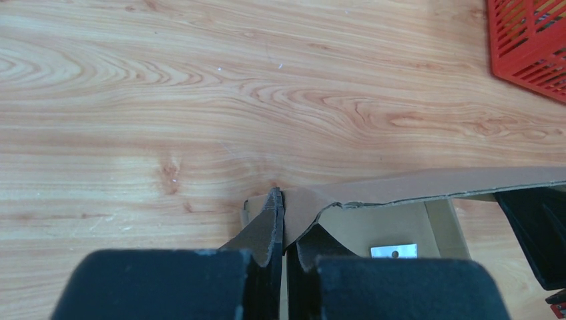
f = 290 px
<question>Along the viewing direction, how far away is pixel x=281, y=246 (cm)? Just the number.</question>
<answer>8.2</answer>
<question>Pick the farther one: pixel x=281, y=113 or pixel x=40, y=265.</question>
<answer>pixel x=281, y=113</answer>
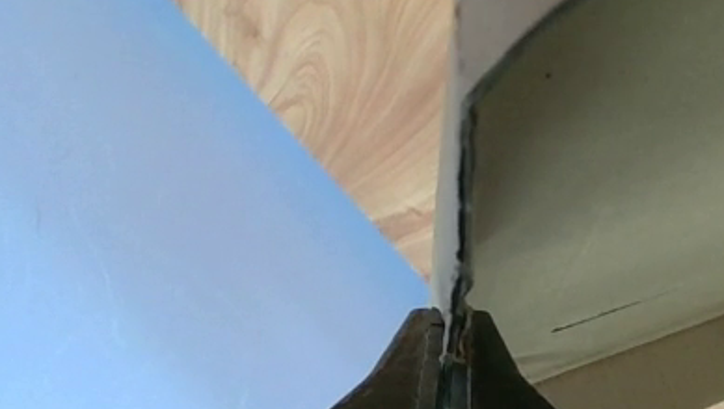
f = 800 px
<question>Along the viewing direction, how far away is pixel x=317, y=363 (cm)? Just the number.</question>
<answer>69.4</answer>
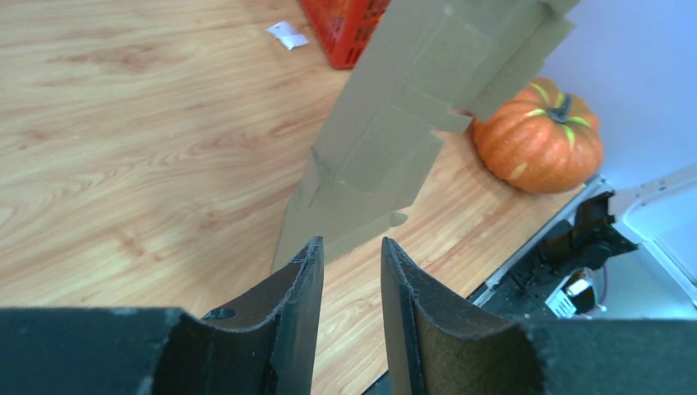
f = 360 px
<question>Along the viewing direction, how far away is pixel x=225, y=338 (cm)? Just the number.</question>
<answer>4.2</answer>
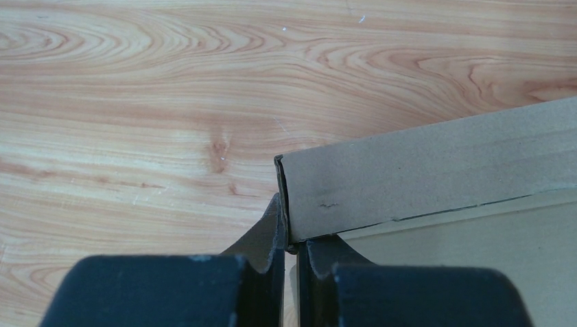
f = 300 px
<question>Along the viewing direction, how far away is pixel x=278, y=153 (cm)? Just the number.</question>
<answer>23.4</answer>
